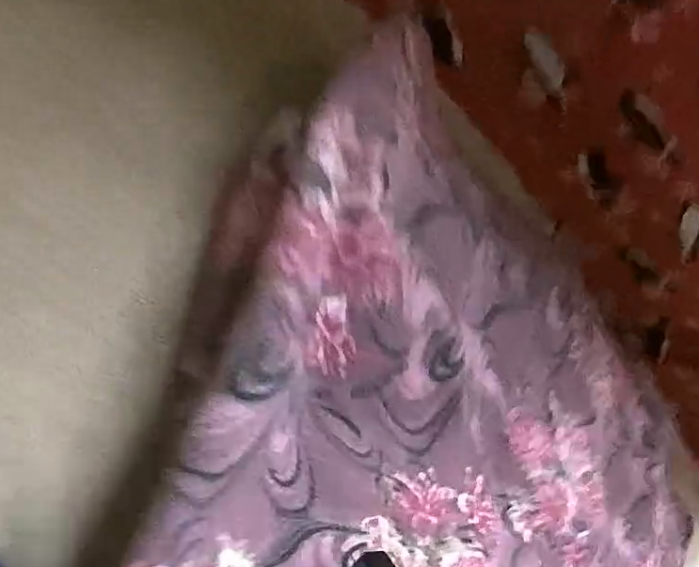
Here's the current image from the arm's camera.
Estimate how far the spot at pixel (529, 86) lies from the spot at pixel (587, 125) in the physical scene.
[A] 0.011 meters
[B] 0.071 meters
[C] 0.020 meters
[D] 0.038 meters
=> D
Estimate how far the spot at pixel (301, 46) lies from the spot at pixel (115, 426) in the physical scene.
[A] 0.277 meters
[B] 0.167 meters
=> B
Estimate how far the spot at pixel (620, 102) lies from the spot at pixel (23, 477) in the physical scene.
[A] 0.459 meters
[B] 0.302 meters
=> B
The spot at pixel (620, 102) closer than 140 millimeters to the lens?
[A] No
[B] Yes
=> A
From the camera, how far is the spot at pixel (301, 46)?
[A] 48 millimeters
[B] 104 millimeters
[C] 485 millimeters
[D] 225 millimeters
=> D
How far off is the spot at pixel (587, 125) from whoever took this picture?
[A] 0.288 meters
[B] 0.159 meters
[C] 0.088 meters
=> A
